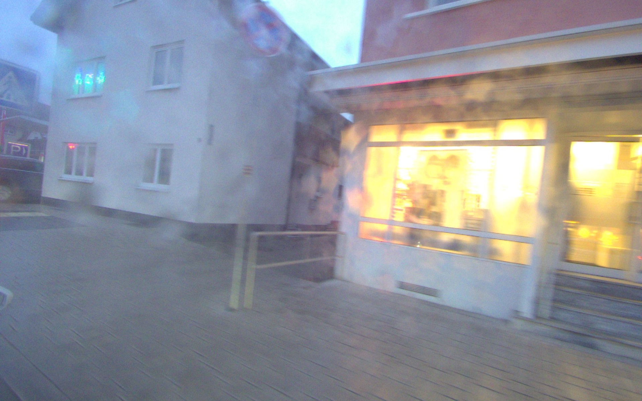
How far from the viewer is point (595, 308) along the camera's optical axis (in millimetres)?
4454

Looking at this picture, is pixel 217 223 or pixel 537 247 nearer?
pixel 537 247

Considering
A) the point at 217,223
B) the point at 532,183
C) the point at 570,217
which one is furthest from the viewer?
the point at 217,223

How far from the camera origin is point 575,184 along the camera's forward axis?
531 cm

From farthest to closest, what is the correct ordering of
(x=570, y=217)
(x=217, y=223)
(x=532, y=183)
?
(x=217, y=223) → (x=570, y=217) → (x=532, y=183)

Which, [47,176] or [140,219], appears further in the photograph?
[47,176]

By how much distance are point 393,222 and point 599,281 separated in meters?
3.01

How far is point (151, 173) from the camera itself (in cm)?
998

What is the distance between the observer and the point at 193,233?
27.9 feet

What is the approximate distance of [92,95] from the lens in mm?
11113

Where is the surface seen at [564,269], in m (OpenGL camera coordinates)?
(3.90, -0.93, -5.31)

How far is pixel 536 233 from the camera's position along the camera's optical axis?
14.5 feet

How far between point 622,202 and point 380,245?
370 centimetres

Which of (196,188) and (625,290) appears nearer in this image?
(625,290)

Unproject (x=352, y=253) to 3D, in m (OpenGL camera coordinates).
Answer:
(0.56, -0.80, -6.17)

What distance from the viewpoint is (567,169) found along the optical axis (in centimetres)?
536

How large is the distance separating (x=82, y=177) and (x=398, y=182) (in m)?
11.0

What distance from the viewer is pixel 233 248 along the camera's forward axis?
8.70m

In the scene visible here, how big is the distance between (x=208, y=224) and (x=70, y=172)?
7.13 metres

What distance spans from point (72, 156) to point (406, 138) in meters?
12.3

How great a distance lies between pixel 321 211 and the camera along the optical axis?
1432cm

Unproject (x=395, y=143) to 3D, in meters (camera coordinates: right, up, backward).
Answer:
(1.28, 1.12, -5.82)

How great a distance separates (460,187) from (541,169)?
3.66 ft
